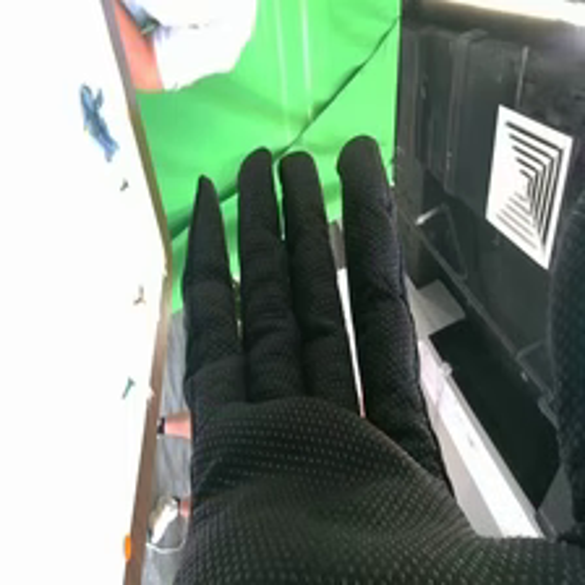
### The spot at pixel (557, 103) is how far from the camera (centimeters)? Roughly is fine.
176 centimeters.

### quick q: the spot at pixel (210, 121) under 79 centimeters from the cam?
No.

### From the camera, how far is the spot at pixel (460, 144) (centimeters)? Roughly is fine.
258 centimeters.

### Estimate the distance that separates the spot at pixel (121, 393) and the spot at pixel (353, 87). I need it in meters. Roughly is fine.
1.54 meters.

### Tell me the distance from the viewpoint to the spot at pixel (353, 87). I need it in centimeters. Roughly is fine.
159 centimeters.

